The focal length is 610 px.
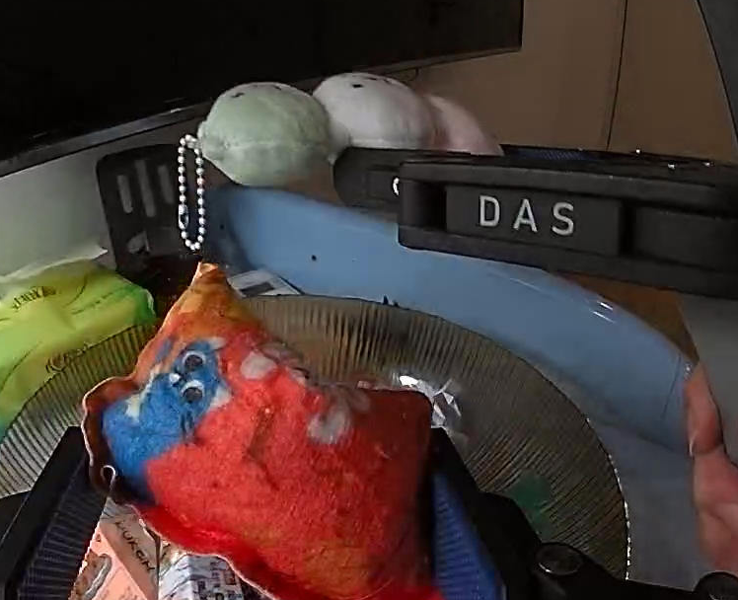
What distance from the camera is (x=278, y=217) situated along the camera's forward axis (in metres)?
0.499

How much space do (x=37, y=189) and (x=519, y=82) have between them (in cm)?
83.9

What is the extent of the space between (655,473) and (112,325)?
37.1cm

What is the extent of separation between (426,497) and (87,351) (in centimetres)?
27.6

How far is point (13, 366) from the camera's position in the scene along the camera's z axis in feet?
1.022

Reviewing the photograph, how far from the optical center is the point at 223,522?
9.6 centimetres

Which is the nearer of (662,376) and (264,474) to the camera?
(264,474)

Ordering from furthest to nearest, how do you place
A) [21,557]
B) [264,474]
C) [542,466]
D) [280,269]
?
[280,269] > [542,466] > [264,474] > [21,557]

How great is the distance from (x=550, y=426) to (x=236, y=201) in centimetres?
33.5

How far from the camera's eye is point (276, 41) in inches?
15.35

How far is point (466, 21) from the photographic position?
0.632 meters

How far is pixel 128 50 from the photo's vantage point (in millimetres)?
292

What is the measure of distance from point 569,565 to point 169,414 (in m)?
0.069

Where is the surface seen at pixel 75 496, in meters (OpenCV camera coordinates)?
(-0.048, 0.034, 0.089)

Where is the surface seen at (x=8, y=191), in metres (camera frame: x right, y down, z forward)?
(-0.246, -0.075, 0.360)

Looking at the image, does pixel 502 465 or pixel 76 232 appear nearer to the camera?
pixel 502 465

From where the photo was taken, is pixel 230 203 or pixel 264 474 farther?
pixel 230 203

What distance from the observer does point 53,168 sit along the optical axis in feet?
1.267

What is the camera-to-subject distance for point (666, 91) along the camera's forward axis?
1477 mm

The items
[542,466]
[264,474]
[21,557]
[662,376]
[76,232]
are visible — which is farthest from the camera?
[76,232]

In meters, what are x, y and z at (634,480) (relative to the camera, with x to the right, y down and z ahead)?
(0.175, 0.114, 0.353)

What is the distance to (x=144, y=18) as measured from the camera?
0.292 metres
